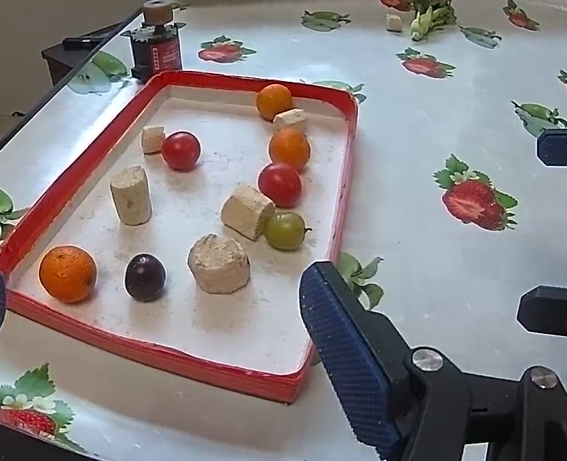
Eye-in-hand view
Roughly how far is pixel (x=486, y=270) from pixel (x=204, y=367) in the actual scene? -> 8.3in
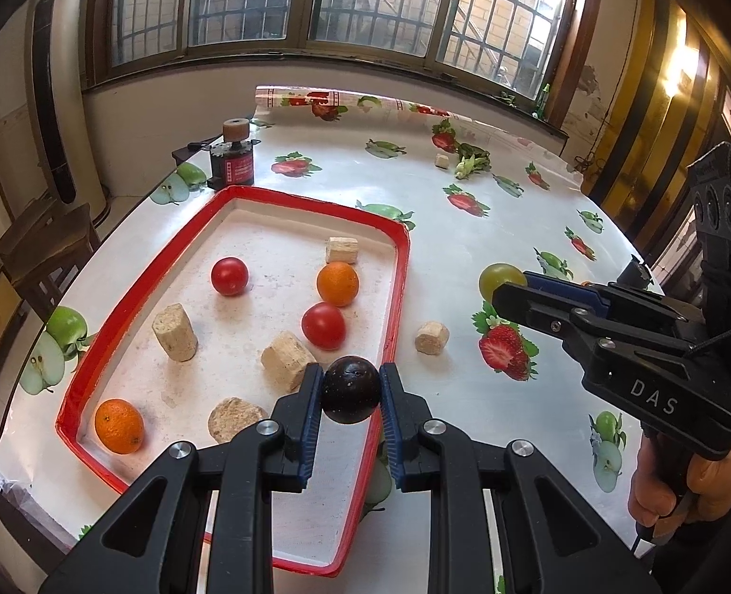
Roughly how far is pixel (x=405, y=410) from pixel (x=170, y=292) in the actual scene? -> 8.9in
